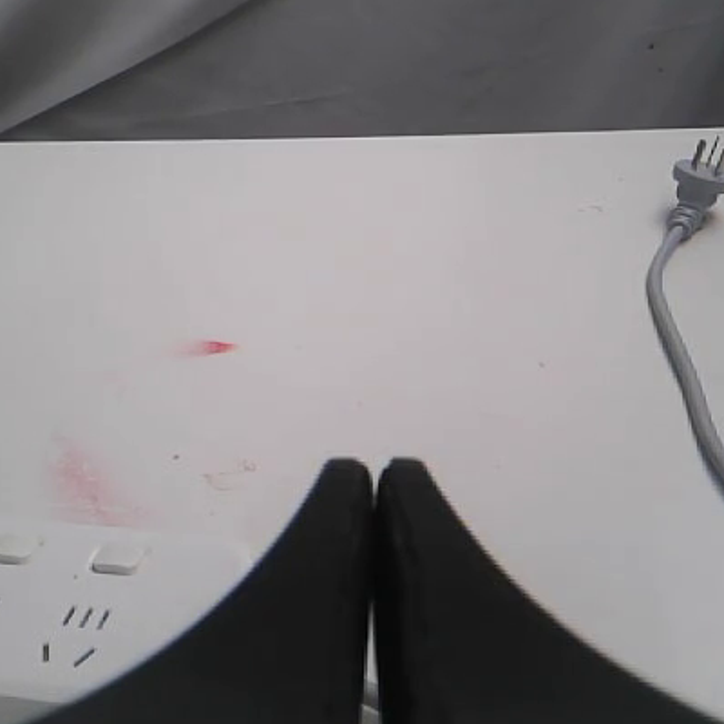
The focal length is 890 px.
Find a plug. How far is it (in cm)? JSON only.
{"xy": [703, 180], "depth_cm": 50.7}
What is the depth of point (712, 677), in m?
0.282
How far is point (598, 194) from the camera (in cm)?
57.1
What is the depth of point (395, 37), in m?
1.185
